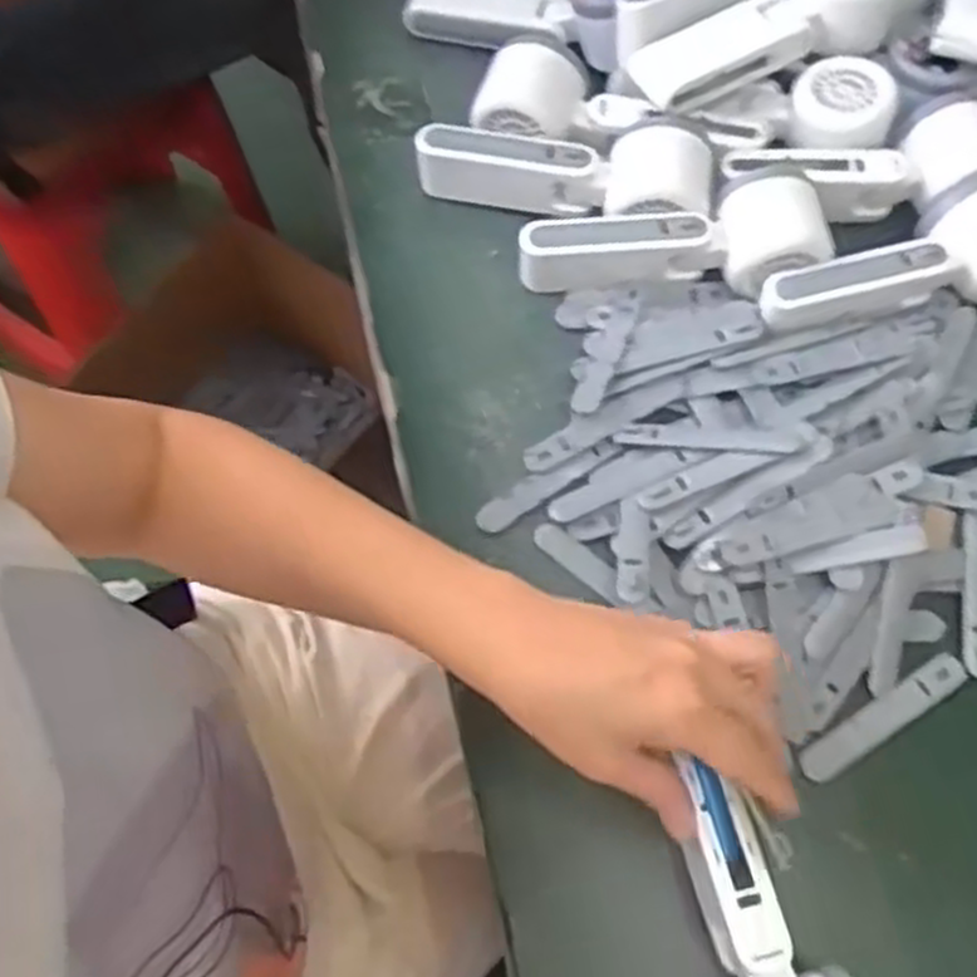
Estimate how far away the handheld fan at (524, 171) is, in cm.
54.8
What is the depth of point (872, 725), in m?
0.457
